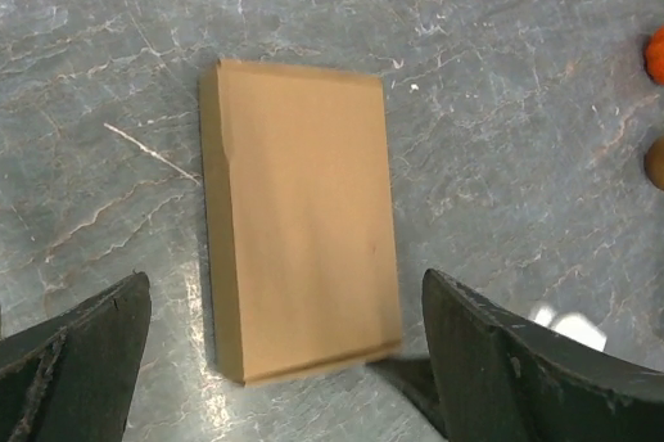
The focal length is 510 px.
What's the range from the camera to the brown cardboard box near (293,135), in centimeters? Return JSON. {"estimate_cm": 33.3}
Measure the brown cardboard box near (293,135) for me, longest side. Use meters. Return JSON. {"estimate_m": 0.203}
